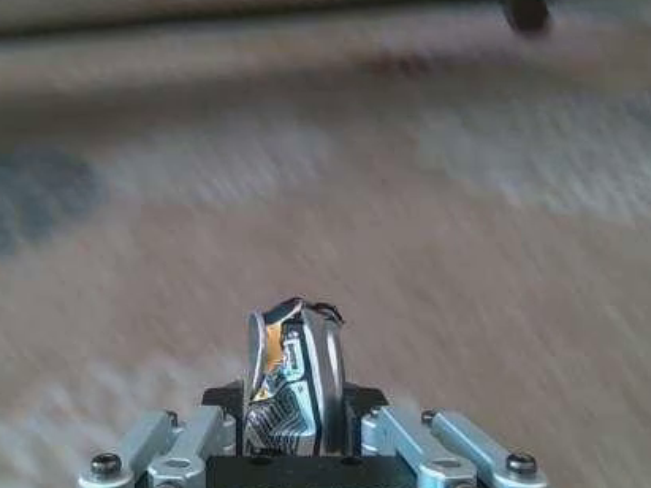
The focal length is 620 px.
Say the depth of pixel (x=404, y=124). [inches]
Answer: 36.1 in
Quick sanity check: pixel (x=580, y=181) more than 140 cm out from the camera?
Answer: No
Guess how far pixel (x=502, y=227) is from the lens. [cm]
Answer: 63.6 cm
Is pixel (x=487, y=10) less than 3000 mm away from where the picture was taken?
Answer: Yes
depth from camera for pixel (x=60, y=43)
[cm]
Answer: 158.5 cm
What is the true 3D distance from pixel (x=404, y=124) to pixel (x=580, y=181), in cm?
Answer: 27.4 cm
